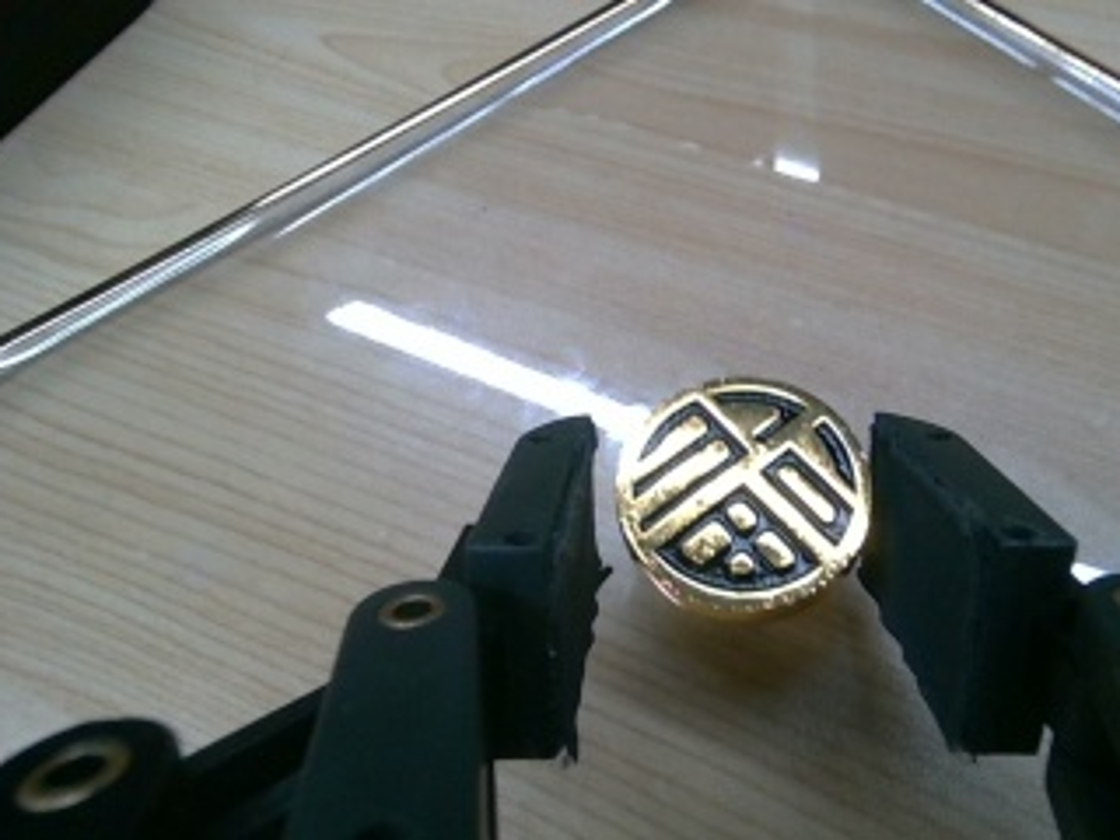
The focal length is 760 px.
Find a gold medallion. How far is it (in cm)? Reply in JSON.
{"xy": [743, 470], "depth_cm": 9.0}
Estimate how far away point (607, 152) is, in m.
0.171
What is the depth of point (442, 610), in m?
0.067
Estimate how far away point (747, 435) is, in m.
0.092
